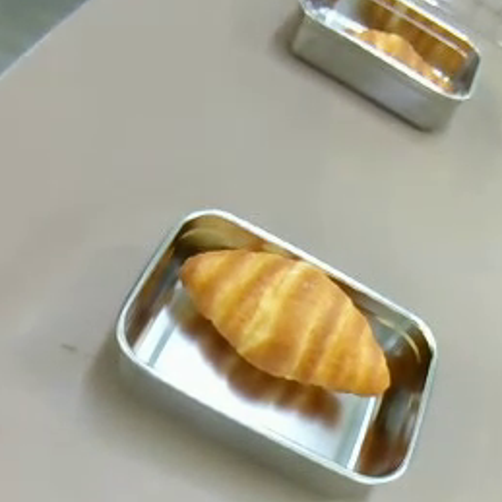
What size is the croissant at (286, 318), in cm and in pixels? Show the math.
Real size ≈ 11.9 cm
Endpoints: (190, 294), (374, 340)
Size in pixels = √((374 - 190)² + (340 - 294)²) = 190 px
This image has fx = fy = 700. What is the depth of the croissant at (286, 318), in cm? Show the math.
Distance = focal length × real size / size in pixels = 700 × 11.9 / 190 = 43.8 cm
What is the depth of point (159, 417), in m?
0.418
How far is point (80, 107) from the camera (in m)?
0.522
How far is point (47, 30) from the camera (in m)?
1.870
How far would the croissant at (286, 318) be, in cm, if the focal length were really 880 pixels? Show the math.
Distance = focal length × real size / size in pixels = 880 × 11.9 / 190 = 55.1 cm
